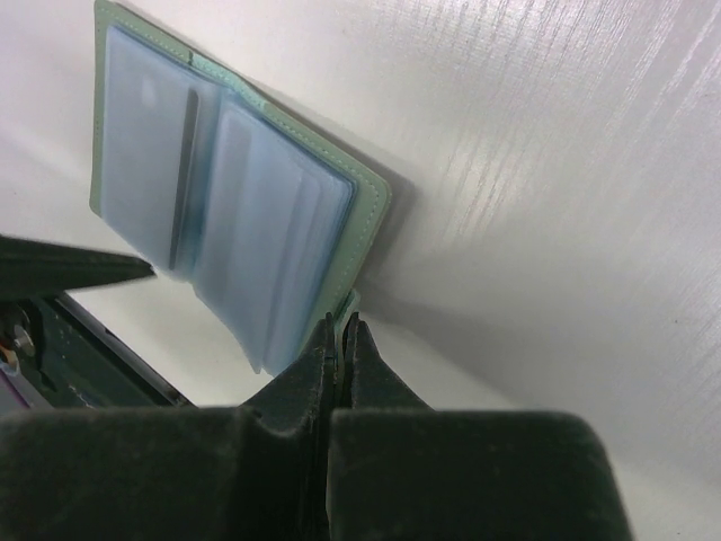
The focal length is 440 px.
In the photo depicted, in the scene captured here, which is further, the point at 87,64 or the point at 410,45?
the point at 87,64

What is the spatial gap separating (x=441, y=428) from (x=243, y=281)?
0.154m

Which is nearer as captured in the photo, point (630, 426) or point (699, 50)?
point (699, 50)

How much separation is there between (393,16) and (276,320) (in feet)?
0.364

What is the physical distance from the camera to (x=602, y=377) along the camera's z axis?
128 millimetres

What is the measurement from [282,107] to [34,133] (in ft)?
0.640

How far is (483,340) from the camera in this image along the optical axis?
0.145m

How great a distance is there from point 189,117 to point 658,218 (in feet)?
0.516

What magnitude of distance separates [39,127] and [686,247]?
31.3 centimetres

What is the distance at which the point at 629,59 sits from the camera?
101 mm

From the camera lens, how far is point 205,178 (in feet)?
0.572

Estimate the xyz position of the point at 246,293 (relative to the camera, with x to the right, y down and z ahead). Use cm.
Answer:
(-4.7, 0.8, 17.9)

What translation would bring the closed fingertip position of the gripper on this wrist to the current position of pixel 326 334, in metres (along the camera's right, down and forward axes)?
(-0.005, -0.002, -0.020)

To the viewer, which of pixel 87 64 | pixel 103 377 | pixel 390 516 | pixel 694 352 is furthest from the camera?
pixel 103 377

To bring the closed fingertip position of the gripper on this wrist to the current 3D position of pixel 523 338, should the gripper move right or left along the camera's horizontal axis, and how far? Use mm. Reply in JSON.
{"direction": "right", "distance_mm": 56}

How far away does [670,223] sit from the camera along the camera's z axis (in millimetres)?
107

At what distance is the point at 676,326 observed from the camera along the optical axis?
11.4 cm

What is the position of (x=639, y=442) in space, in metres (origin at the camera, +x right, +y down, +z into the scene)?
(0.081, 0.050, 0.129)

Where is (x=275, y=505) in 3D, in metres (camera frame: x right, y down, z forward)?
(-0.010, 0.027, 0.050)

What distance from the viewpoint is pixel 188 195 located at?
0.183 meters

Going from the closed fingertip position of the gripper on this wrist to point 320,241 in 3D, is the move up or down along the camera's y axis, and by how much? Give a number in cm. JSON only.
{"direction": "up", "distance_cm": 3.0}

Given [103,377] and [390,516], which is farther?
[103,377]

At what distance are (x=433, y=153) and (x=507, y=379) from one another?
0.252ft

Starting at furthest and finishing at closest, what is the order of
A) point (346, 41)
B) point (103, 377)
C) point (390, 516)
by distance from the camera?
point (103, 377) → point (346, 41) → point (390, 516)

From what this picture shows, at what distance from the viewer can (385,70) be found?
0.132 m

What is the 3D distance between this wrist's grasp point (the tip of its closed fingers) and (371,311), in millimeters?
20

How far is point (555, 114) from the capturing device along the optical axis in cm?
11.2
